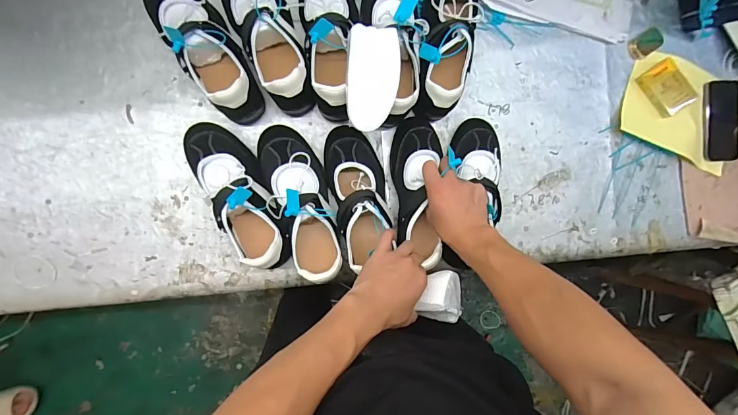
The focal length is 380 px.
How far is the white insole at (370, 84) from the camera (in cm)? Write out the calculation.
Edges: (374, 26), (367, 132)
Real span parallel to the image plane ~ 14.2 cm
Span in the image = sqrt((374 - 367)**2 + (132 - 26)**2) = 106 px
Depth = focal length * real span / span in the image = 380 * 14.2 / 106 = 50.9 cm
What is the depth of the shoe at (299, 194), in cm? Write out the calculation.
Edges: (275, 125), (330, 280)
Real span parallel to the image plane ~ 24.6 cm
Span in the image = sqrt((330 - 275)**2 + (280 - 125)**2) = 164 px
Depth = focal length * real span / span in the image = 380 * 24.6 / 164 = 57.0 cm
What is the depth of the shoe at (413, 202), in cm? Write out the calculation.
Edges: (425, 119), (423, 267)
Real span parallel to the image plane ~ 23.6 cm
Span in the image = sqrt((425 - 423)**2 + (267 - 119)**2) = 148 px
Depth = focal length * real span / span in the image = 380 * 23.6 / 148 = 60.6 cm
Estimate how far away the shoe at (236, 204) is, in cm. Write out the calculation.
Edges: (204, 122), (272, 268)
Real span parallel to the image plane ~ 24.3 cm
Span in the image = sqrt((272 - 204)**2 + (268 - 122)**2) = 161 px
Depth = focal length * real span / span in the image = 380 * 24.3 / 161 = 57.4 cm
